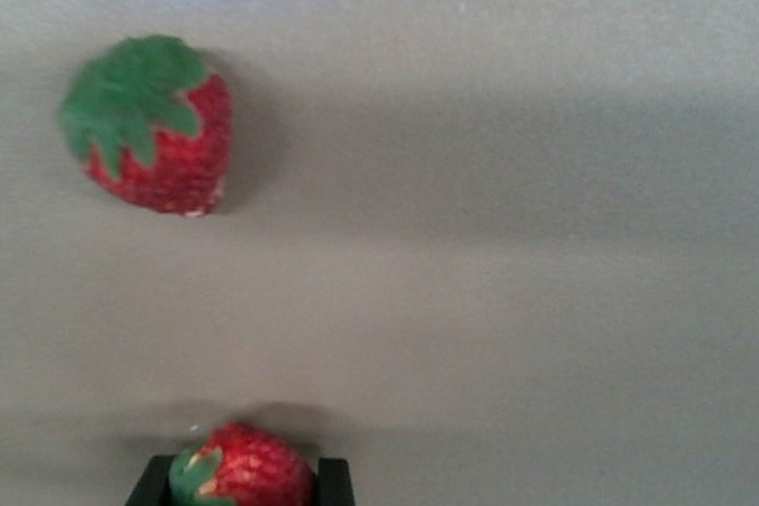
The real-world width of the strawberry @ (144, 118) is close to 1.2 inches.
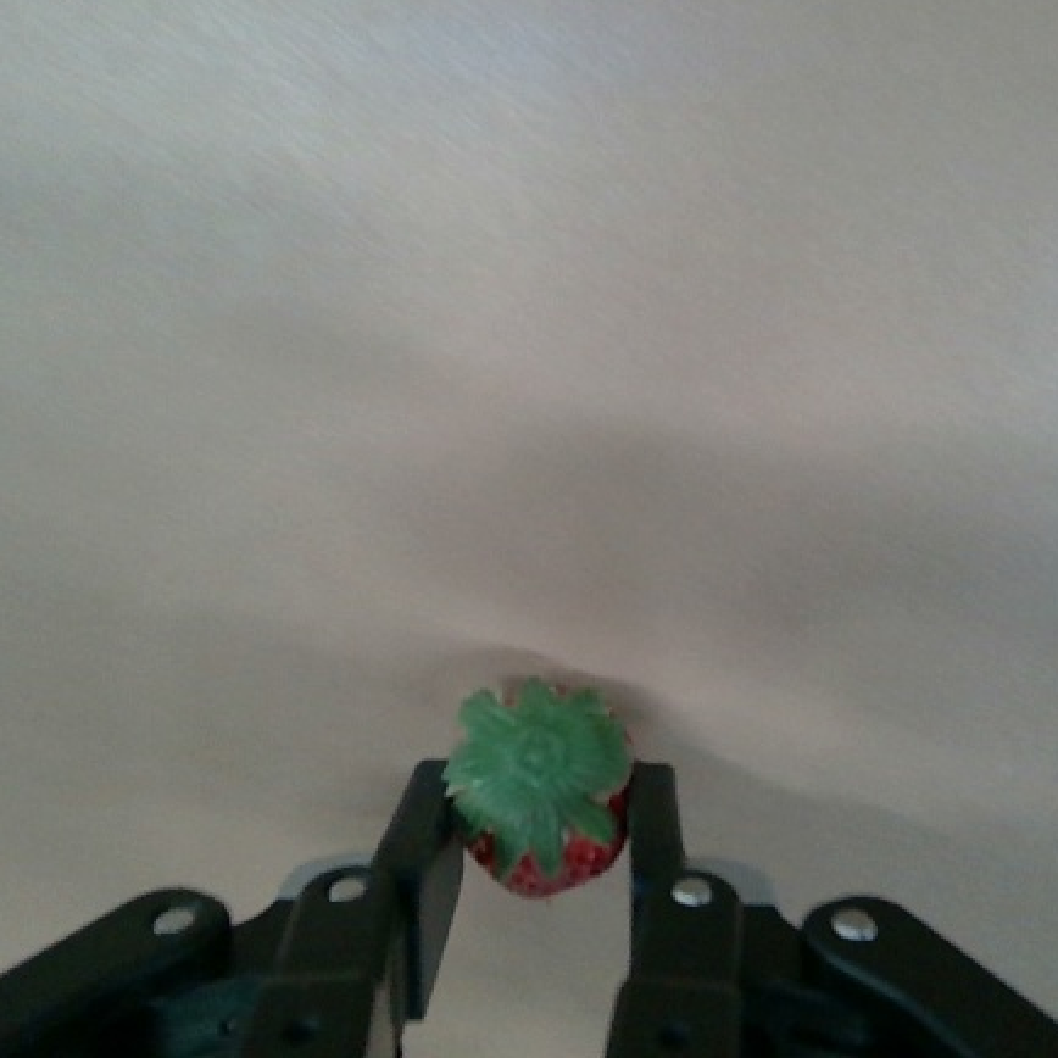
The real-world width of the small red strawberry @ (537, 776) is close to 1.1 inches.
